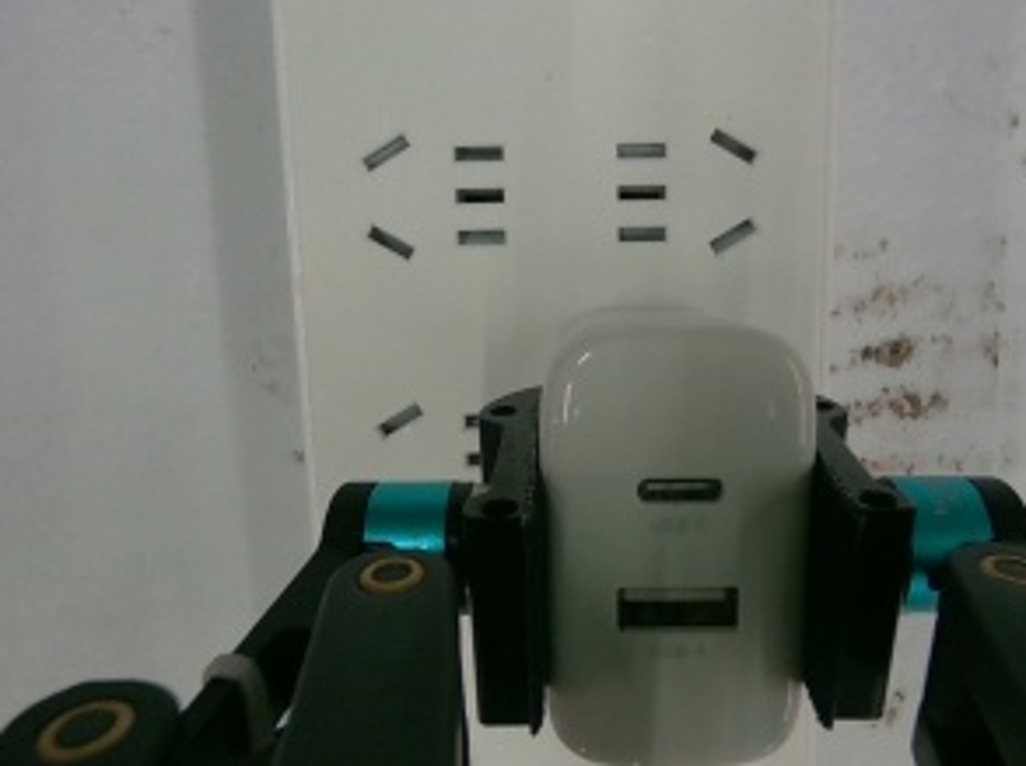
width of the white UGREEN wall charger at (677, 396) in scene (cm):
2.9
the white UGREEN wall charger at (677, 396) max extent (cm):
5.3
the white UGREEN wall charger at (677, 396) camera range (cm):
8.5
